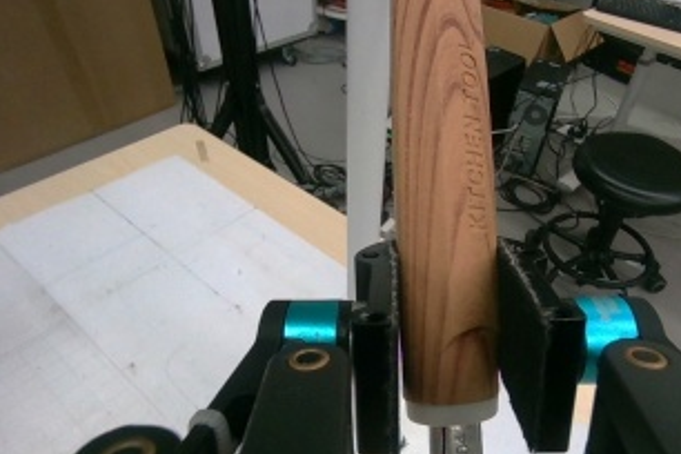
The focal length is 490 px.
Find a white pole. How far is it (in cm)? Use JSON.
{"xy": [368, 119], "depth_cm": 21.6}
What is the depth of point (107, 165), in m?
0.730
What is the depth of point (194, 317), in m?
0.532
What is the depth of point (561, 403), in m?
0.074
